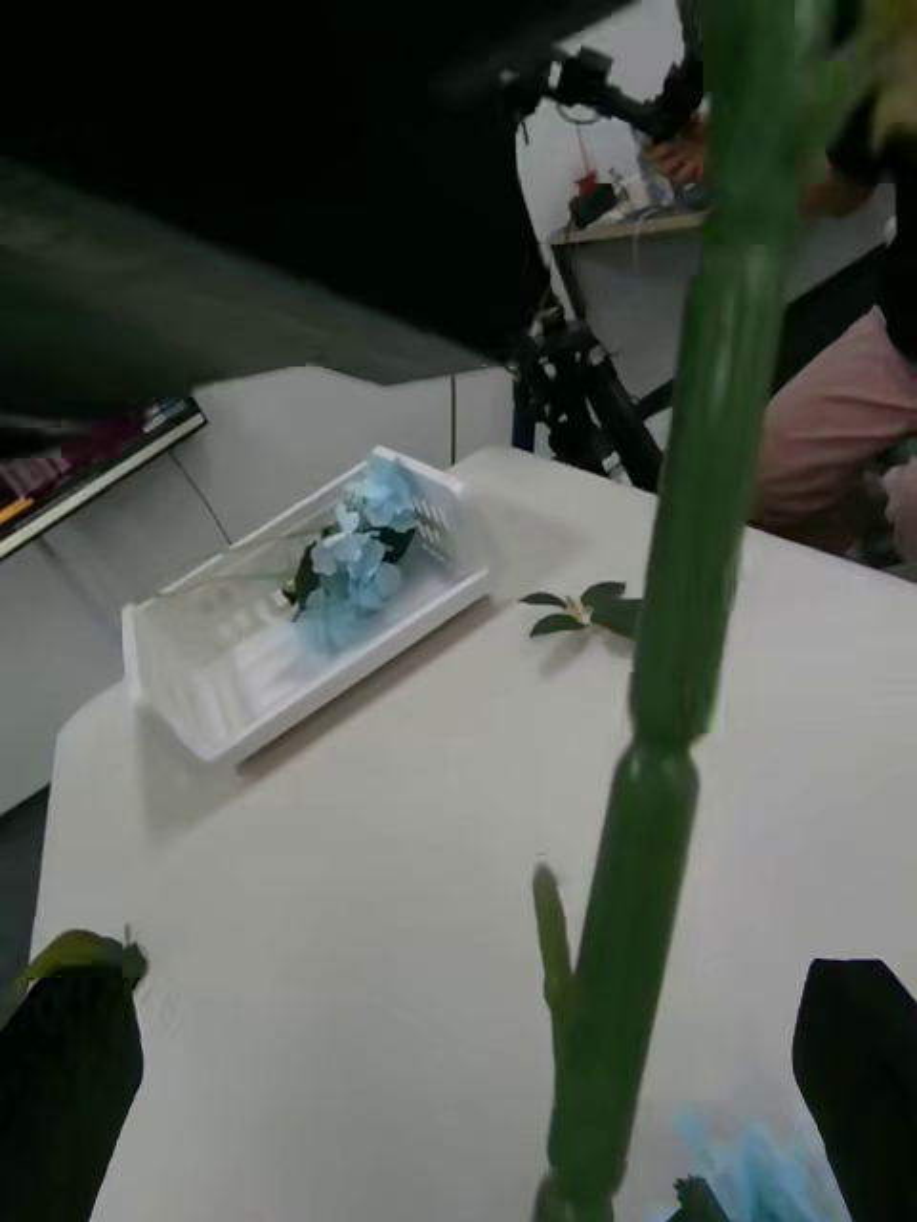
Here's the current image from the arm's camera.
Would you say the blue flower located at (383, 493) is wider than 0.029 meters?

yes

How far away from the viewer does the blue flower located at (383, 493) sit, in m?

0.790 meters

